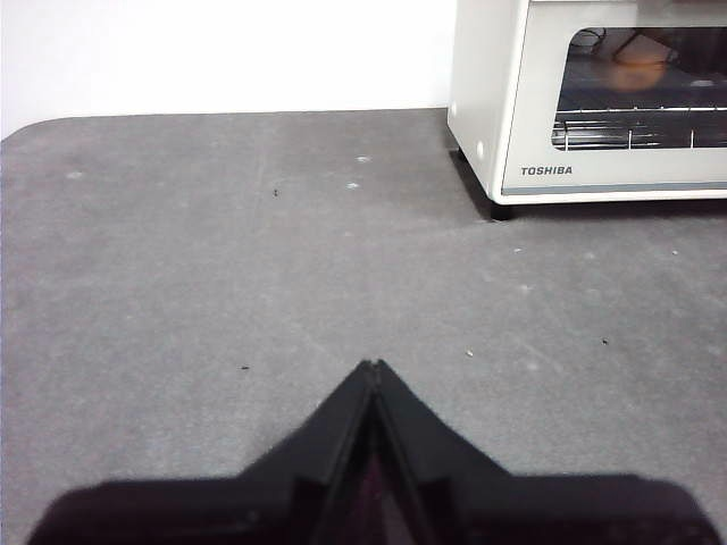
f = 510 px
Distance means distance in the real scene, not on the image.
Between the spot at (311, 287) and the spot at (59, 462), the distance is 7.1 in.
Relative to the camera, the spot at (493, 147) sits at a depth of 16.2 in.
The distance from the camera to the spot at (59, 462) is 9.8 in.
Of the spot at (91, 275) and the spot at (278, 383), the camera is closer to the spot at (278, 383).
